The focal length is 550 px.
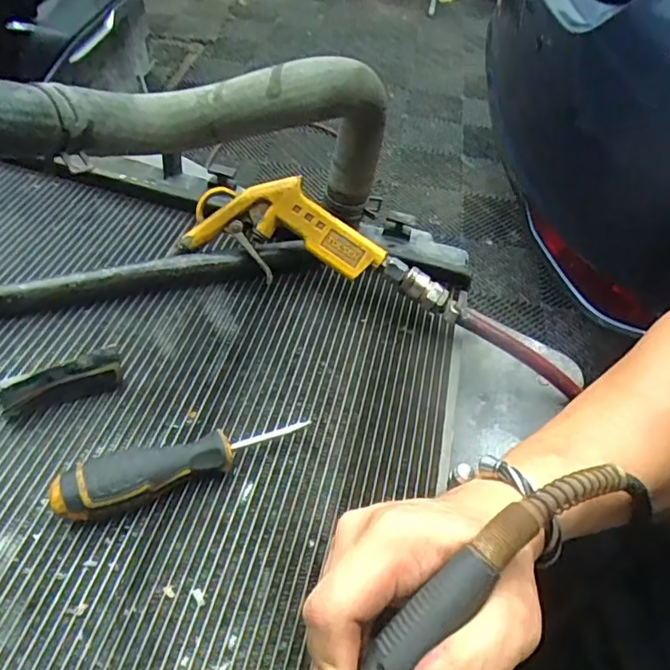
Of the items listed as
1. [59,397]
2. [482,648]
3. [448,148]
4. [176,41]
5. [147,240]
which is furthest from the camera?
[176,41]

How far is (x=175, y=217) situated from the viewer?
1.577 ft

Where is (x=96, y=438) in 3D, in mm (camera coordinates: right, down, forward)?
(-150, 65, 341)

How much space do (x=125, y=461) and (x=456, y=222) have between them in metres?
1.395

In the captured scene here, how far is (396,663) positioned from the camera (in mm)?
220

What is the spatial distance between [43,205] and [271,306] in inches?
8.66

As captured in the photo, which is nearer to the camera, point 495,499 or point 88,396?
point 495,499

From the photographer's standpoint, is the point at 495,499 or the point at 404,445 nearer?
the point at 495,499

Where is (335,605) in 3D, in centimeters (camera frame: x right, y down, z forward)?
(0.0, 10.6, 21.9)

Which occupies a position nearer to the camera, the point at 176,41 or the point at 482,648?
the point at 482,648

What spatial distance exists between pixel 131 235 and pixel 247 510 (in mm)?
265

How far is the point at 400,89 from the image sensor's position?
6.288 feet

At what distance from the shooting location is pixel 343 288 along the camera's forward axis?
0.426m

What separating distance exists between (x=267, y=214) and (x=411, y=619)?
0.960 ft

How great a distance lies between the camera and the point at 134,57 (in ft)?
5.510

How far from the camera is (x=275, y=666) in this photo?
278 millimetres

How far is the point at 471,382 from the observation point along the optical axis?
1.463 feet

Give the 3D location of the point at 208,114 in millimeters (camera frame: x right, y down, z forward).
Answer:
(-82, -142, 346)

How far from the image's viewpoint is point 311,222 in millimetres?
415

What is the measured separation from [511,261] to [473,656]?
1.317 meters

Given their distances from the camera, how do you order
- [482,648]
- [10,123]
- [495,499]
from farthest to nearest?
[495,499], [10,123], [482,648]

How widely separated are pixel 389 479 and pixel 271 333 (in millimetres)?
140

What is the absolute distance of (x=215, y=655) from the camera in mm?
276
